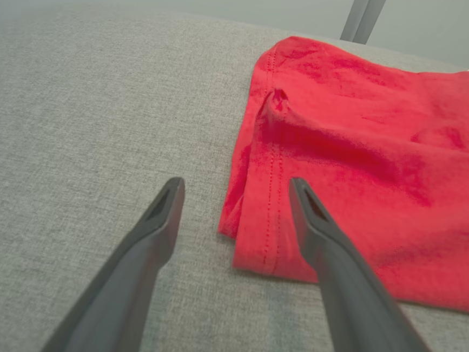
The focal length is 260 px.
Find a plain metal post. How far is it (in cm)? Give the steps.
Location: (365, 12)
Edges: (351, 6), (378, 16)
Size in pixels = √((378 - 351)² + (16 - 6)²) = 29 px
Physical size ≈ 6.8 cm
Depth = focal length · physical size / size in pixels = 260 · 6.8 / 29 = 61.0 cm
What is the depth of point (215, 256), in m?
0.12
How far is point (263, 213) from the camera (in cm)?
12.2
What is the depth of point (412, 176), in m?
0.14
